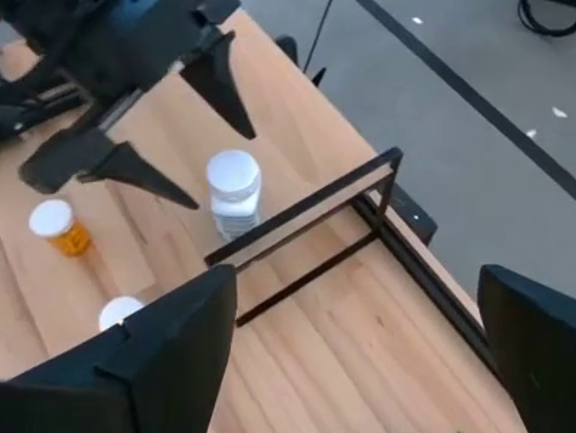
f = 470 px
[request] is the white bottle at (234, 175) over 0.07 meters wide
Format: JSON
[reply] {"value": false}
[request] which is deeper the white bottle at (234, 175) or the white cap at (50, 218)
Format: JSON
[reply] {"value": "white cap"}
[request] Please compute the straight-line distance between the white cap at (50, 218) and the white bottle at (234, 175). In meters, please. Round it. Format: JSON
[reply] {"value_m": 0.28}
